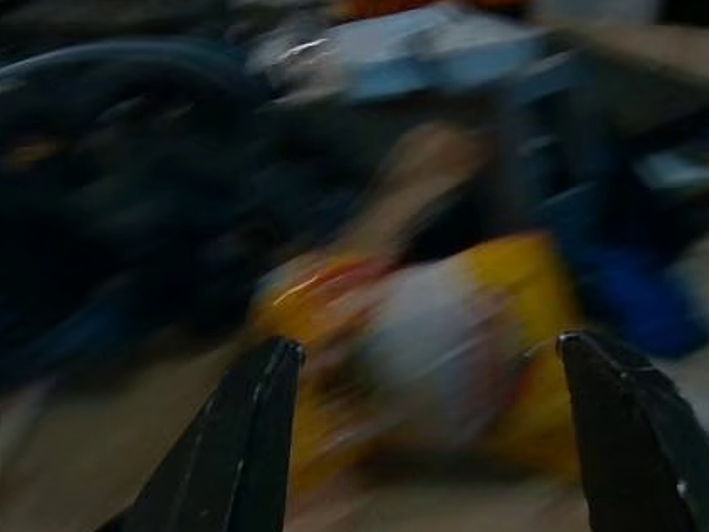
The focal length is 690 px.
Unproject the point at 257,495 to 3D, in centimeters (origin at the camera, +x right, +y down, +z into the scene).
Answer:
(-1.1, 2.7, 8.4)

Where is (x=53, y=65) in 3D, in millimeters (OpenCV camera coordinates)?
(-109, -73, 259)

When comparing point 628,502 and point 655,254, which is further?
point 655,254

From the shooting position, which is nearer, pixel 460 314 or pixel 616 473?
pixel 616 473

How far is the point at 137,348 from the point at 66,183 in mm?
89

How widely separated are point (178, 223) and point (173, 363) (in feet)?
0.23

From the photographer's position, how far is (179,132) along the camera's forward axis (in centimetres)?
27.6

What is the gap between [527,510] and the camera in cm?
21.8

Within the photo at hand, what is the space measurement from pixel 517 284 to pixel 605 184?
0.359 feet

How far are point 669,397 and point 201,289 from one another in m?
0.22

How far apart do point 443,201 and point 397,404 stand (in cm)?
10.8

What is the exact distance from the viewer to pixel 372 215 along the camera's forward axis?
0.30 m

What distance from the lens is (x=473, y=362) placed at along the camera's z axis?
8.06 inches

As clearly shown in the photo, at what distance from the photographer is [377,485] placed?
0.23m

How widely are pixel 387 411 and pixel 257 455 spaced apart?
0.424 ft

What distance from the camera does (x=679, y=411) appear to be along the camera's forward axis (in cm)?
8.2

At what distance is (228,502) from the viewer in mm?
72

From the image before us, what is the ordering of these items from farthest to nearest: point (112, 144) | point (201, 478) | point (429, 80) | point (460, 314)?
point (429, 80) → point (112, 144) → point (460, 314) → point (201, 478)

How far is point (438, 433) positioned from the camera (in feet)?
0.69

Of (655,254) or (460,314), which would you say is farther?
(655,254)

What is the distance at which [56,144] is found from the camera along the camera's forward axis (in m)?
0.26

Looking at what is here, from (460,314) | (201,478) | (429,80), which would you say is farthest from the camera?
(429,80)

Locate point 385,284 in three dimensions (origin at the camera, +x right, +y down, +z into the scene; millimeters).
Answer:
(11, 6, 222)
